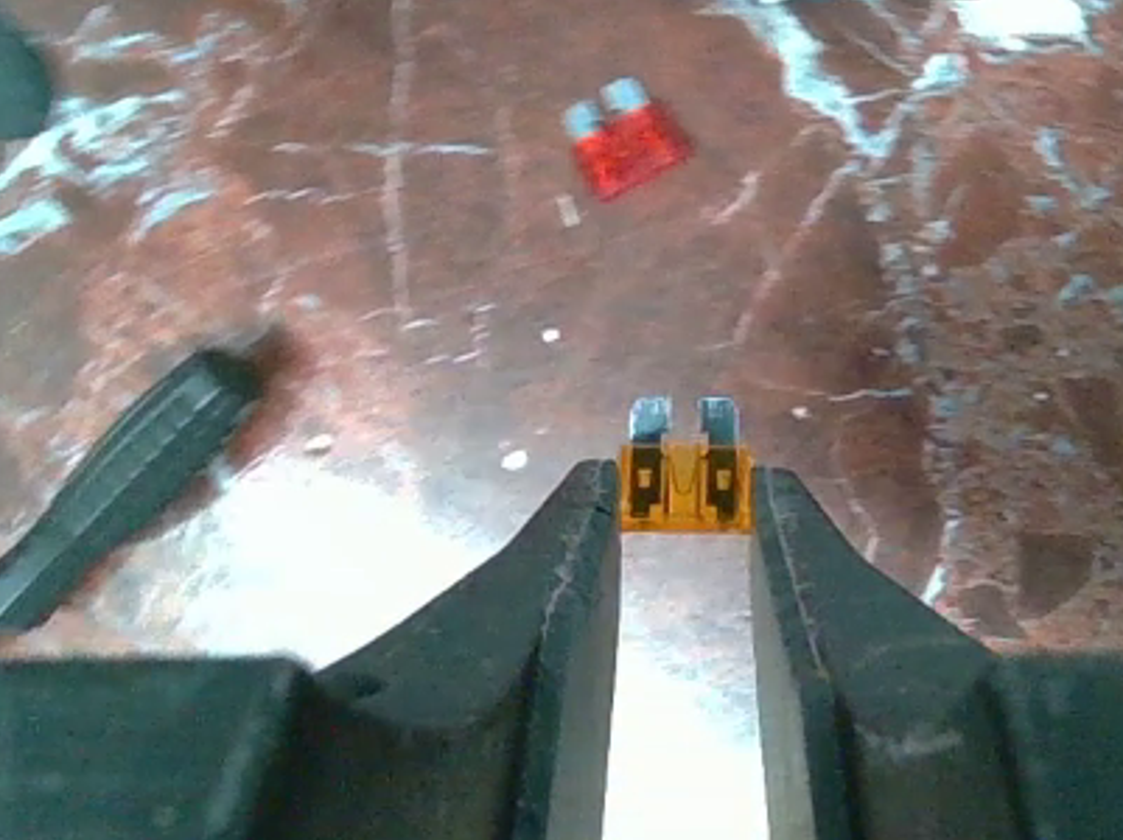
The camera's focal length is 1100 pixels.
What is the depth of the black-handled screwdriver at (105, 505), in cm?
21.0
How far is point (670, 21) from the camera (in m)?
0.199
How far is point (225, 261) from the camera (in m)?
0.217
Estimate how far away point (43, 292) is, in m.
0.224
